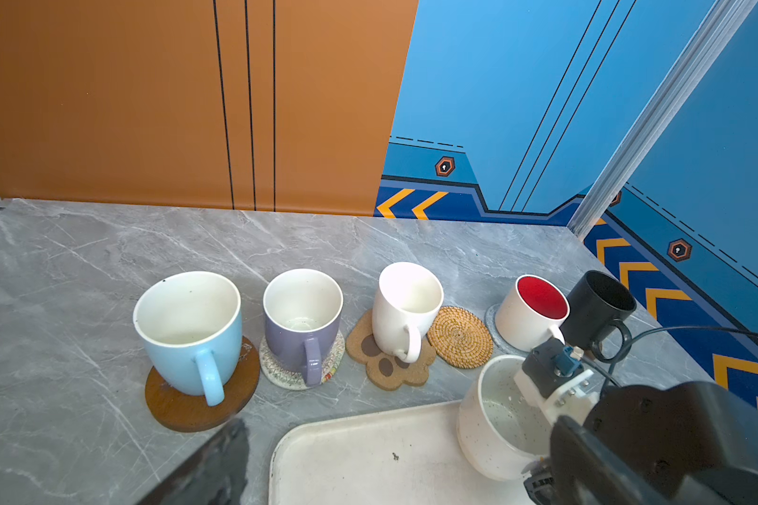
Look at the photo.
The white cup near 410,292 — how wide is it in reality? Use inches. Round it. Answer in JSON.
=> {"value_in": 3}
What's the camera's distance to the light blue mug near 186,315? Use inches. Round it. Answer in JSON.
=> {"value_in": 13}
Please estimate the real-world length of the white cup near 410,292, taking its longest visible dimension. Use inches. Round it. Answer in JSON.
=> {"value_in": 5}
